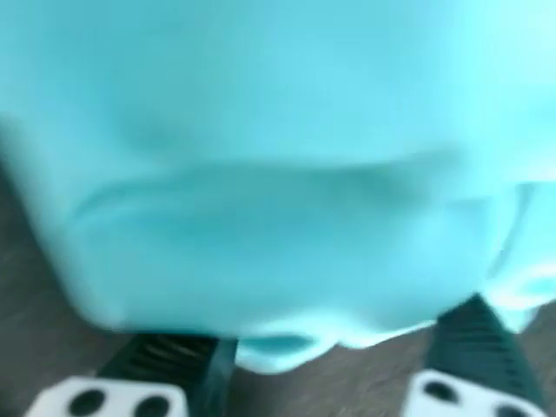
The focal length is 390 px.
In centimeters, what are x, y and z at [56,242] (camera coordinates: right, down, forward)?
(-7.3, 1.3, 13.4)

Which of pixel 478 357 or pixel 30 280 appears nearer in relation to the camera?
pixel 478 357

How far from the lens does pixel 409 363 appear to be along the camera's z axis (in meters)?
0.15

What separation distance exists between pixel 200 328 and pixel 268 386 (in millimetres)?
83

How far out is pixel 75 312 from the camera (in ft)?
0.49

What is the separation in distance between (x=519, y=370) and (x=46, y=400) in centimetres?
9.1

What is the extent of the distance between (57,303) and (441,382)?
0.437 ft

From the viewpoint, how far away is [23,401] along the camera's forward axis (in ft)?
0.58

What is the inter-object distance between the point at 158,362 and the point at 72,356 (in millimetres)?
99

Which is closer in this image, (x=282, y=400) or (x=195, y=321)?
(x=195, y=321)

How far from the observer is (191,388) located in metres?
0.08

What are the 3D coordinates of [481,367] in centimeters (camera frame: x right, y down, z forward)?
(4.3, 3.4, 8.2)

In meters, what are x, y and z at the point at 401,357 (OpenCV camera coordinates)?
(0.048, 0.058, 0.150)

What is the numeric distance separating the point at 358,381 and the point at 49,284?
123mm

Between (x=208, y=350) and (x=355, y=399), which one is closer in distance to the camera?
(x=208, y=350)

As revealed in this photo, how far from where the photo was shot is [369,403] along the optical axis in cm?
16.3

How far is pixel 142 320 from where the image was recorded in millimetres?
95

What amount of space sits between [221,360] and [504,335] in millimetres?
66

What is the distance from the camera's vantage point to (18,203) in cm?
12.7

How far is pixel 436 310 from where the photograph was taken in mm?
100

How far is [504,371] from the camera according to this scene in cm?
8.0
